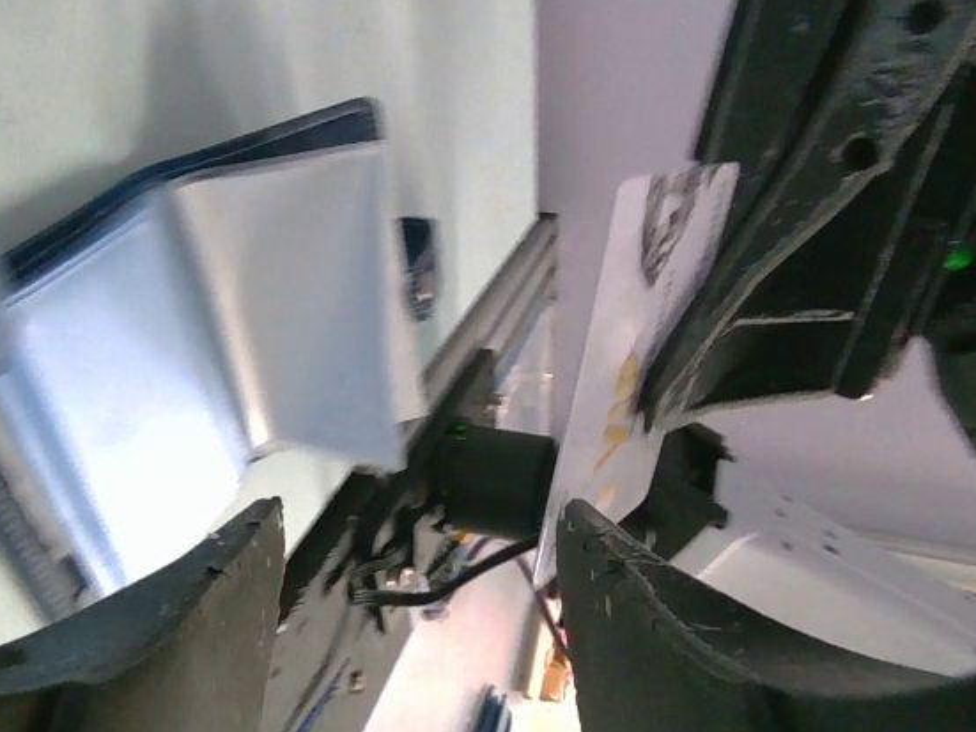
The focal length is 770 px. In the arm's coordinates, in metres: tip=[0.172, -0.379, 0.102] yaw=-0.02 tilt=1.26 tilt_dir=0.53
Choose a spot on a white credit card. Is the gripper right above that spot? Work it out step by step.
White credit card: at (670, 204)
Going straight down, the gripper lands at: (70, 460)
Gap right in the picture ≈ 0.029 m
Gap up in the picture ≈ 0.059 m
Picture right, in the arm's axes = (cos(yaw), sin(yaw)) = (cos(-0.02), sin(-0.02)) = (1.000, -0.020)
Picture up, in the arm's axes = (-sin(yaw), cos(yaw)) = (0.020, 1.000)
Move = gap right * picture right + gap up * picture up = 0.029 * (1.000, -0.020) + 0.059 * (0.020, 1.000) = (0.030, 0.058) m
New position = tip + move = (0.172, -0.379) + (0.030, 0.058) = (0.202, -0.321) m
Distance to move = sqrt(0.030^2 + 0.058^2) = 0.065 m
Lined up (within 0.02 m)? 0.065 >= 0.02, so no
